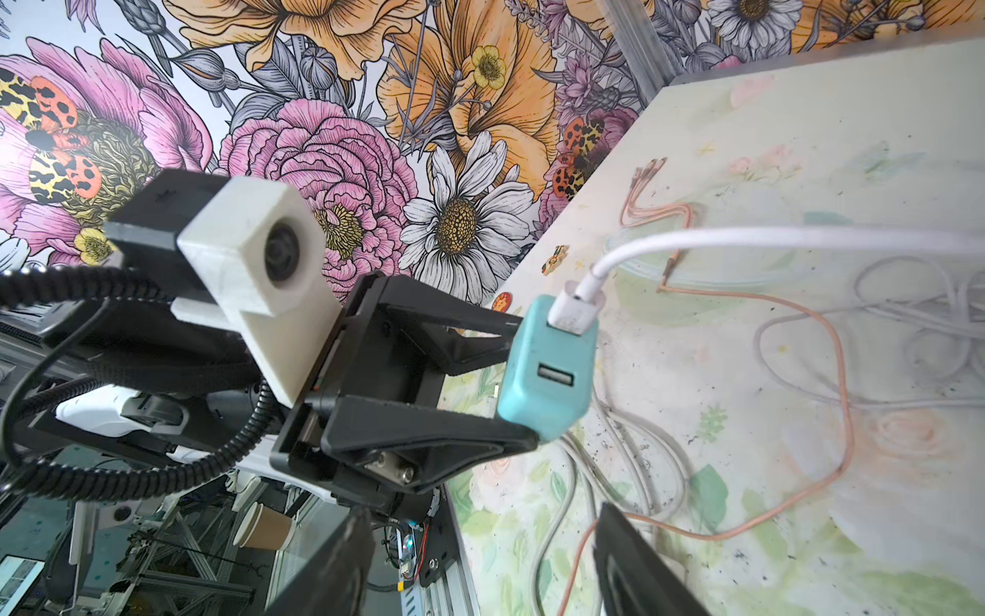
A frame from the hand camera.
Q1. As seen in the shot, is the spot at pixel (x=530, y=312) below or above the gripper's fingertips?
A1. Above.

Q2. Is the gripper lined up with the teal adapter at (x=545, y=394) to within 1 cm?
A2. Nope.

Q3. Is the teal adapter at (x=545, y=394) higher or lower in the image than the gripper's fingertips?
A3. Higher.

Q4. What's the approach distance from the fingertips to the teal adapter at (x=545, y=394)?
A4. Roughly 1.1 in.

